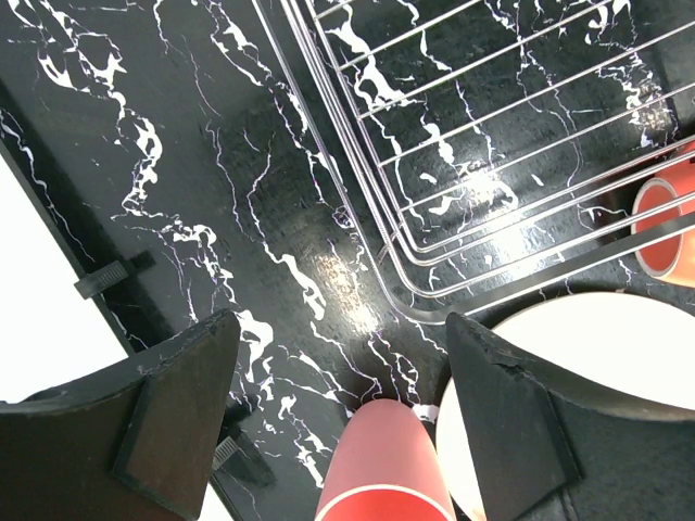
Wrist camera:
Operator: Counting pixel columns from the left edge, does the orange mug at (667, 261) come before the middle column?
[A] yes
[B] no
Robot: B
Operator: Between saying the white plate at (628, 342) is on the photo's right and saying it is on the photo's left, which is the mistake, the second or the first?
[A] the second
[B] the first
Robot: A
Operator: After exchanging the two side halves of this picture, would the right half contain the orange mug at (667, 261)?
[A] yes
[B] no
Robot: B
Operator: If y grows downward from the top of the photo, does the orange mug at (667, 261) have a bigger y than the pink cup at (384, 477)?
[A] no
[B] yes
Robot: A
